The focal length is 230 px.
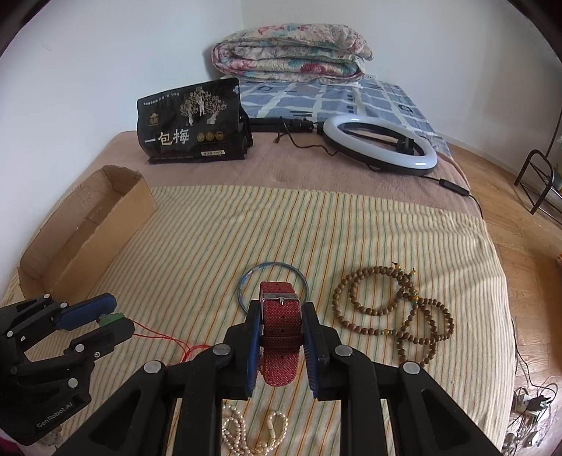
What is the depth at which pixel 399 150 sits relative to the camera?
1.320 feet

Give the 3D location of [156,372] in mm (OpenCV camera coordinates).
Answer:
(-43, 49, 57)

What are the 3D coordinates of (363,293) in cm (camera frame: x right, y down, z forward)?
(8.6, 6.6, 21.7)

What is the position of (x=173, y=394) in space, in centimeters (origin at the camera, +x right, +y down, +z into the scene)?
(-3.9, 5.8, 5.8)

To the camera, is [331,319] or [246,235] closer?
[331,319]

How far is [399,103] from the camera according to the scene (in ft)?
2.56

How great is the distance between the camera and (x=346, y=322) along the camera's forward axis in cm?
19.2

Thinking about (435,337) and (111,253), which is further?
(111,253)

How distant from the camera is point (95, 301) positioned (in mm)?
128

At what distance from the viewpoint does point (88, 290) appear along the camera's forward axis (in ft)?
0.71

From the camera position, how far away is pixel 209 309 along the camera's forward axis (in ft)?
0.69

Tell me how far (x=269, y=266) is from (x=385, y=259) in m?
0.13

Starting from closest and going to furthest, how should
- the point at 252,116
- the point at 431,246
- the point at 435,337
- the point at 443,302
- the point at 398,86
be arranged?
the point at 435,337 < the point at 443,302 < the point at 431,246 < the point at 252,116 < the point at 398,86

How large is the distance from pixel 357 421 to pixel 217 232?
0.26 metres

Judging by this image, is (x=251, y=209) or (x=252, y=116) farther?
(x=252, y=116)

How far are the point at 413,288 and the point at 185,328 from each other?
23.7 cm

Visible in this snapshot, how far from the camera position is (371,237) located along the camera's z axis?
262 mm

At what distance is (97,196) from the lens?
332 millimetres

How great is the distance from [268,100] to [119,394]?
2.716ft

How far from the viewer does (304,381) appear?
164 mm

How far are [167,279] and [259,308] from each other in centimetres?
17.7

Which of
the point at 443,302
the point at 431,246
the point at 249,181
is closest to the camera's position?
the point at 443,302

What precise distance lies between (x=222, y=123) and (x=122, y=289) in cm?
30.5
